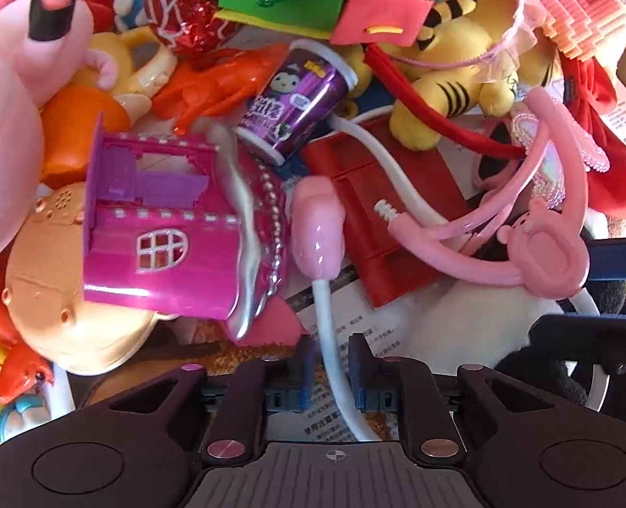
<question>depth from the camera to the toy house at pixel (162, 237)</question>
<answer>6 inches</answer>
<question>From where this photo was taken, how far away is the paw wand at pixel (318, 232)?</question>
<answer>6 inches</answer>
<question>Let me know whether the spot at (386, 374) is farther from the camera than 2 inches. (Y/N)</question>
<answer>Y</answer>
